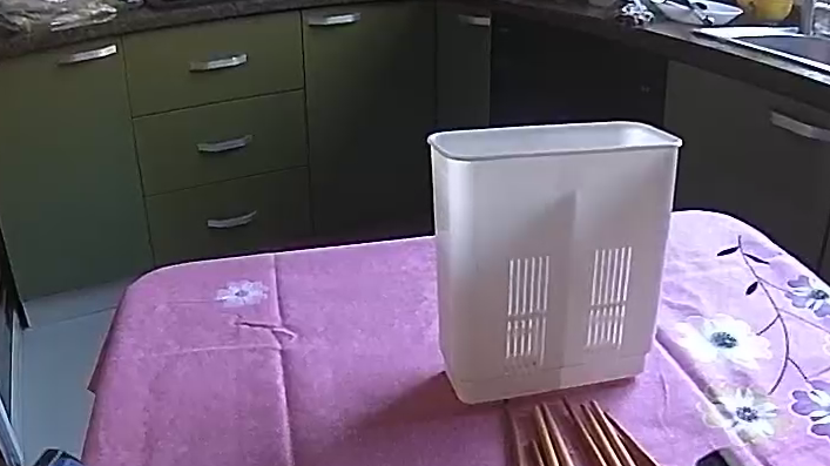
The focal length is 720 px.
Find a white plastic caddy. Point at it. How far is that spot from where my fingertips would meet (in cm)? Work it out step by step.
Where the fingertips would meet: at (385, 447), depth ≈ 13.1 cm
White plastic caddy: at (548, 216), depth ≈ 38.5 cm
Ahead = object depth - fingertip depth = 38.5 - 13.1 = 25.4 cm
Right of the fingertips ≈ 8.8 cm
Down from the fingertips ≈ -5.8 cm
Total distance = sqrt(ahead^2 + right^2 + down^2) = sqrt(25.4^2 + 8.8^2 + (-5.8)^2) = 27.5 cm
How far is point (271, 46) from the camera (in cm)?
181.3
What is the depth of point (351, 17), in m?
1.87
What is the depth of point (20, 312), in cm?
185.6
